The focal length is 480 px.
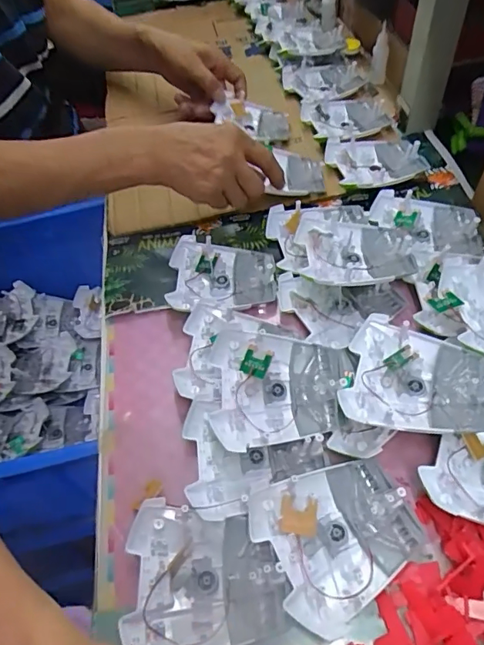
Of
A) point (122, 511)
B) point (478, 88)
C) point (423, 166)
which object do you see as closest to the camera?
point (122, 511)

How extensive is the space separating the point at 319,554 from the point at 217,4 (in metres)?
1.066

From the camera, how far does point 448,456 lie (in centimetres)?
35.5

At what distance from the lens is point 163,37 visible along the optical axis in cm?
68.5

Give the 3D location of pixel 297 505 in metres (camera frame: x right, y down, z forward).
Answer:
(0.041, 0.133, 0.349)

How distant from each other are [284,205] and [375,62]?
340 millimetres

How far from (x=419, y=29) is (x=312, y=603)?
594 millimetres

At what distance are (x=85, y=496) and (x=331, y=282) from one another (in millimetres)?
401

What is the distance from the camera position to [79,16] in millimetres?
745

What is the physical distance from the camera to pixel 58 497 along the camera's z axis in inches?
22.74

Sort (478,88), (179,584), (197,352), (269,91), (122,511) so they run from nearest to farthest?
(179,584), (122,511), (197,352), (478,88), (269,91)

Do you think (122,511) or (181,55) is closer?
(122,511)

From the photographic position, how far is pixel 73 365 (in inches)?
31.20

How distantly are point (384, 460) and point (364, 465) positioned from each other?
0.073 ft

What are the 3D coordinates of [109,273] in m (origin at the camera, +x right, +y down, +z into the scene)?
(-0.147, -0.055, 0.536)

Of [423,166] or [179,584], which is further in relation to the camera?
[423,166]

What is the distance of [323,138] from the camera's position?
60.8cm

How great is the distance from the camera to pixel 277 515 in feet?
1.115

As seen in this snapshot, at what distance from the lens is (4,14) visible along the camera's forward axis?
645mm

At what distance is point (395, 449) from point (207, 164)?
312 millimetres

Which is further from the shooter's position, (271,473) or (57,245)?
(57,245)

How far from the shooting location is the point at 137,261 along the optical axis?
0.544 m

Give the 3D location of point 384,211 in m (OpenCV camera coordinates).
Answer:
(0.160, -0.124, 0.537)
